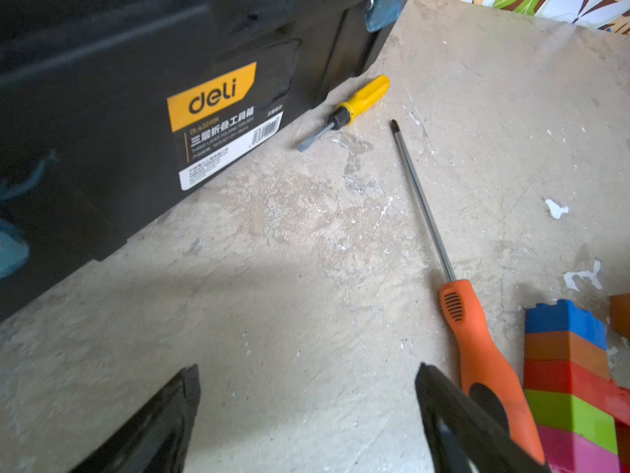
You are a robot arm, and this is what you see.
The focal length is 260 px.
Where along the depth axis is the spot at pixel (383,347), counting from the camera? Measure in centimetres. 17.6 cm
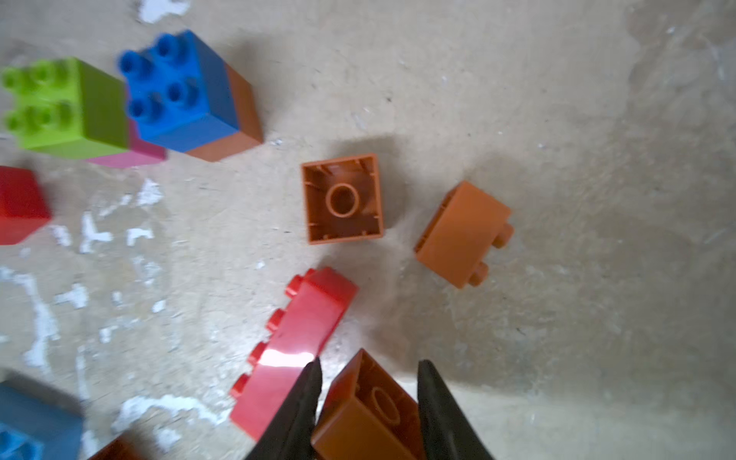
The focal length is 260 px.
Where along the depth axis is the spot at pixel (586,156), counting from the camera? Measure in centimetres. 11.4 cm
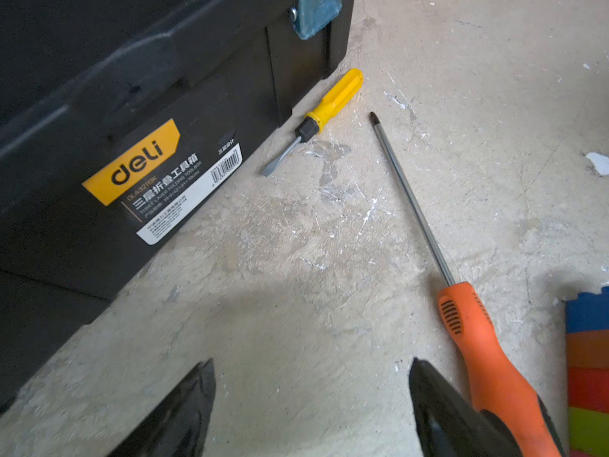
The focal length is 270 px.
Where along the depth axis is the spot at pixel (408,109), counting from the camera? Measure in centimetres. 23.8 cm
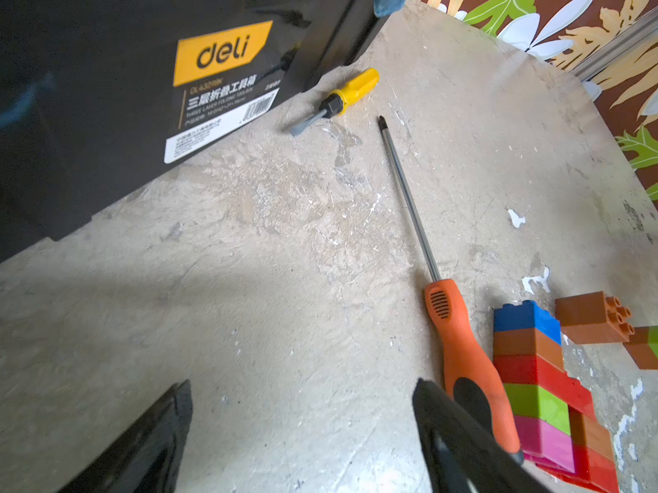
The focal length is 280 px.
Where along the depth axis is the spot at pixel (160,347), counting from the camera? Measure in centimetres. 12.4 cm
